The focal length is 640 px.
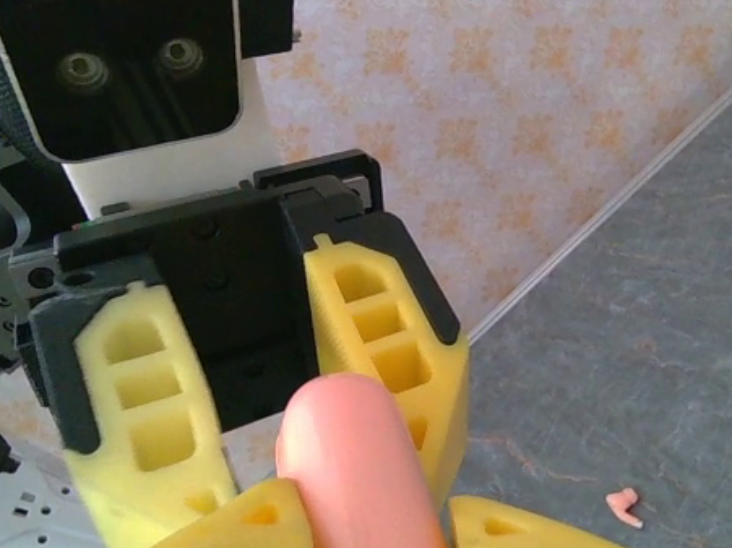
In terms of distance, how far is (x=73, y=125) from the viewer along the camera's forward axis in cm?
12.9

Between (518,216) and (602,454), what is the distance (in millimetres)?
342

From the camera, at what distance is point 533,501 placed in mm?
522

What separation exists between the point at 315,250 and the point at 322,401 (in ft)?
0.173

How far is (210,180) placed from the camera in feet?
0.552

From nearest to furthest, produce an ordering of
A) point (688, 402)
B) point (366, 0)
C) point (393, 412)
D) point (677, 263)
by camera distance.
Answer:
point (393, 412), point (688, 402), point (677, 263), point (366, 0)

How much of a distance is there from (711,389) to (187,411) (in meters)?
0.472

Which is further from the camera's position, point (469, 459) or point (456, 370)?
point (469, 459)

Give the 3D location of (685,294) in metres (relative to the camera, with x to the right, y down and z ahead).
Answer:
(0.285, 0.018, 0.550)

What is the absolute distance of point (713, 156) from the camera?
637 mm

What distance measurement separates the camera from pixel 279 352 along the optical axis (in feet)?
0.583

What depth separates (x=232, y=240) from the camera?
0.159 metres

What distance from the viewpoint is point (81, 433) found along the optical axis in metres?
0.112

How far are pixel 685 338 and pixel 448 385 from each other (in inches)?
18.50

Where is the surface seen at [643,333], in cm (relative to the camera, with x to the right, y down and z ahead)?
(24.9, 5.3, 55.4)

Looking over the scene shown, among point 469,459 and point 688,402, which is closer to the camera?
point 688,402

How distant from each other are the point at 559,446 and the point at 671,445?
99mm

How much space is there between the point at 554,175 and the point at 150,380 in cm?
70.6

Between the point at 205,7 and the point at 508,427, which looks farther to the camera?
the point at 508,427

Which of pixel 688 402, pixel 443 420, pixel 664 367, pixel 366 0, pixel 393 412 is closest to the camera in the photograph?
pixel 393 412

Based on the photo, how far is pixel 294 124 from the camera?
664 millimetres

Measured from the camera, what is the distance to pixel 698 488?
1.421 feet

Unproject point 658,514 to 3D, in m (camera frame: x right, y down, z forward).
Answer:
(0.210, 0.173, 0.441)
